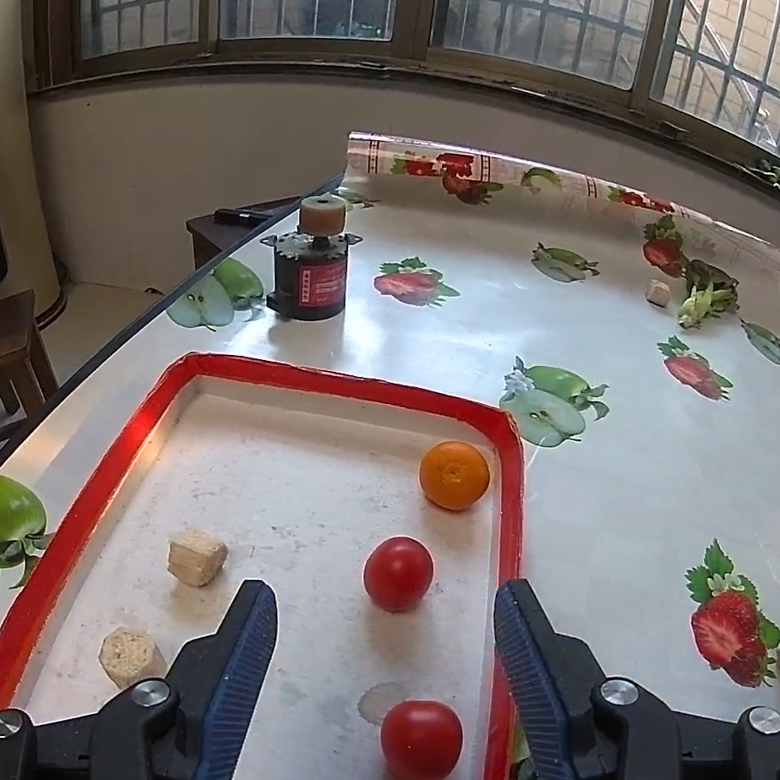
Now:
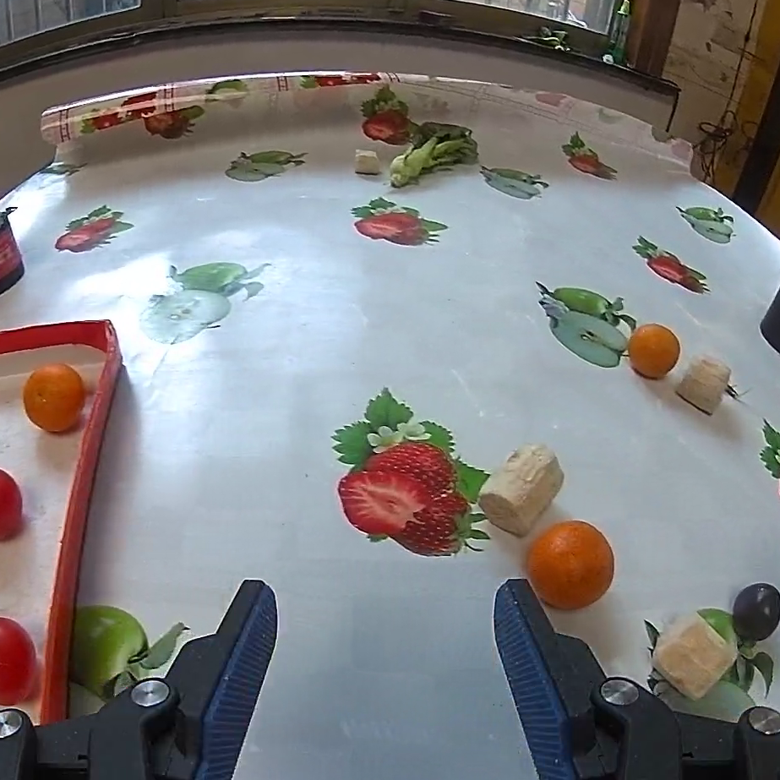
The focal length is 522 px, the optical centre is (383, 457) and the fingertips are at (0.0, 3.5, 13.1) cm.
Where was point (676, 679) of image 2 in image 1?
out of view
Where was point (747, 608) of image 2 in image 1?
out of view
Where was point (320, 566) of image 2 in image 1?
[682, 685]
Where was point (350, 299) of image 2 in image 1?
[681, 444]
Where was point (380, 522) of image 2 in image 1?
[717, 654]
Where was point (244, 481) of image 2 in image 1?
[626, 602]
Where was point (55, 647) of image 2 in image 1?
[501, 743]
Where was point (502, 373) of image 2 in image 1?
out of view
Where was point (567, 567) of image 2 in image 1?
out of view
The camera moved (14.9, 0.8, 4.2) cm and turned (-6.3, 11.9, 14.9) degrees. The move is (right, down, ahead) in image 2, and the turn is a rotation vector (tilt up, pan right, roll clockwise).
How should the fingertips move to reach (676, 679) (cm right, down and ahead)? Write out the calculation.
In image 1: out of view, so can't triangulate
Estimated depth: about 17.3 cm
Right of the camera: about 11.9 cm
Down from the camera: about 9.0 cm
From the fingertips = (right, down, depth) - fingertips = (11.9, 9.0, 17.3) - (0.0, 3.5, 13.1) = (11.9, 5.5, 4.2) cm
If I closed now, would that point be between the fingertips? no
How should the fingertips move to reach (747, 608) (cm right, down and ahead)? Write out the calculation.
In image 1: out of view, so can't triangulate
Estimated depth: about 19.1 cm
Right of the camera: about 16.9 cm
Down from the camera: about 7.0 cm
From the fingertips = (right, down, depth) - fingertips = (16.9, 7.0, 19.1) - (0.0, 3.5, 13.1) = (16.9, 3.5, 6.0) cm
If I closed now, would that point be between the fingertips? no
